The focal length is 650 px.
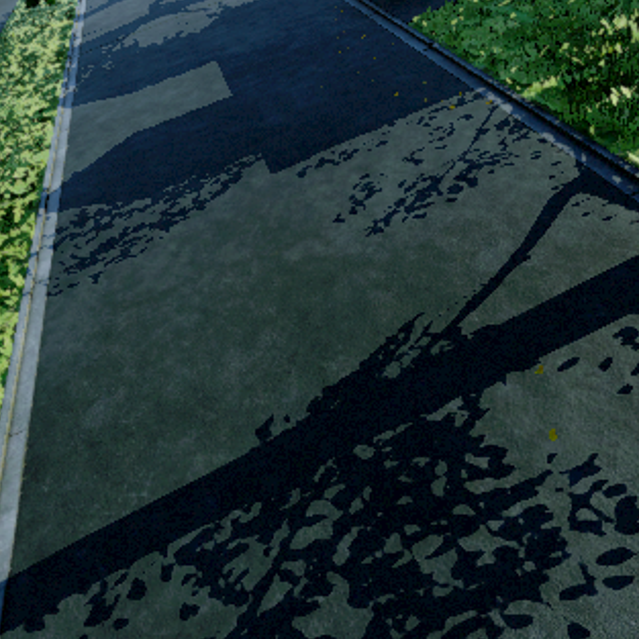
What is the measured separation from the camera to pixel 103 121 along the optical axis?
12651 mm

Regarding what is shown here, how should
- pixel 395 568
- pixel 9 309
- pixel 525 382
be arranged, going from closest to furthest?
1. pixel 395 568
2. pixel 525 382
3. pixel 9 309

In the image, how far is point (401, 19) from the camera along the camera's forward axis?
12.4m

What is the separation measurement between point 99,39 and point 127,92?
18.5 feet

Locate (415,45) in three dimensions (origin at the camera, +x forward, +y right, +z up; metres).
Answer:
(11.30, 1.68, 4.87)

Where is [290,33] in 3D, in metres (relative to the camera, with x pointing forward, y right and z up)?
(13.58, -0.63, 6.16)

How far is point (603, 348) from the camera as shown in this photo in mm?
5438

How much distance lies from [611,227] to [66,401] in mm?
5753

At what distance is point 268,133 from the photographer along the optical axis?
10.1 m

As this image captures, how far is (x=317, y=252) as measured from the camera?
24.4 feet

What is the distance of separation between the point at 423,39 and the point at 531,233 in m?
6.10

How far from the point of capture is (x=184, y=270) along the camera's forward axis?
790cm

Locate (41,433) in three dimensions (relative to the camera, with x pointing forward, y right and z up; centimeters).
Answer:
(646, -276, -111)

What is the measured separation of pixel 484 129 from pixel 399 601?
6.20 meters

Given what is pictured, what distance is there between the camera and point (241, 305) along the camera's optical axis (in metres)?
7.10

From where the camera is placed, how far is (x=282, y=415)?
5791 millimetres

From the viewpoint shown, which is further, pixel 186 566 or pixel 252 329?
pixel 252 329

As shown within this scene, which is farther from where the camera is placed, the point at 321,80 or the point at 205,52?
the point at 205,52

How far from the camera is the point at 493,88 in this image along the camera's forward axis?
9.33m

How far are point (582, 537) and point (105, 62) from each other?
15.6m

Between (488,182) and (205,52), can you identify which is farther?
(205,52)

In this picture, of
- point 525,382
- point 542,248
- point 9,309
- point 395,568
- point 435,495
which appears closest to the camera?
point 395,568

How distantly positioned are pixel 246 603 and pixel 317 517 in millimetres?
768
